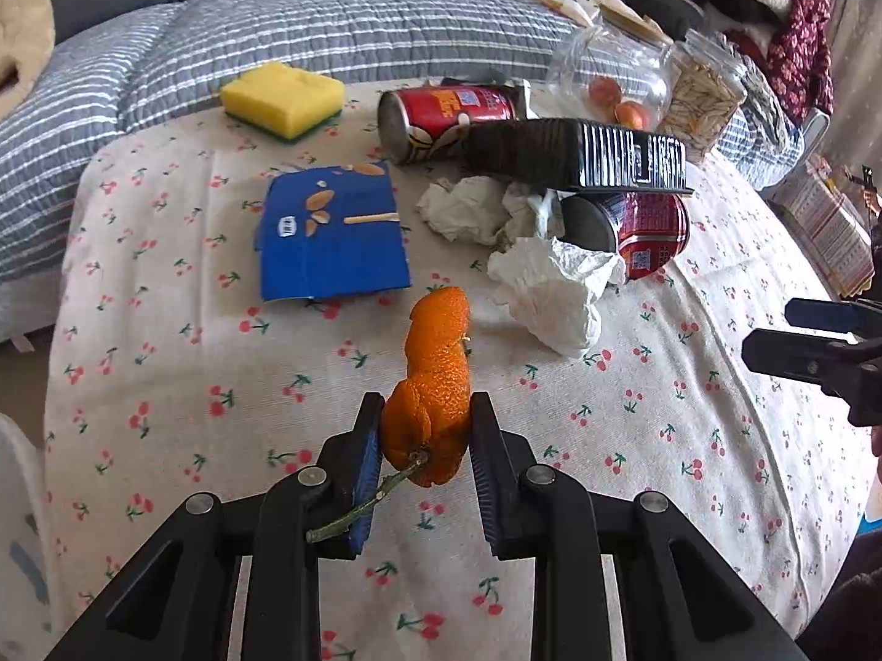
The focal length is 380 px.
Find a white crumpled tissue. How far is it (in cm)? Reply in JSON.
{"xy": [556, 293], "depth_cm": 14.8}
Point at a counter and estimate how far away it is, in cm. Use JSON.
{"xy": [655, 447], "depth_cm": 15.7}
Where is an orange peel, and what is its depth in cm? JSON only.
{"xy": [436, 385], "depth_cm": 10.6}
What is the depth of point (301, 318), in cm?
17.0
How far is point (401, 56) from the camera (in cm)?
30.9
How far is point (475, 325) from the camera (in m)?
0.182
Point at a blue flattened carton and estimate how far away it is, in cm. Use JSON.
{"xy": [328, 238], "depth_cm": 17.4}
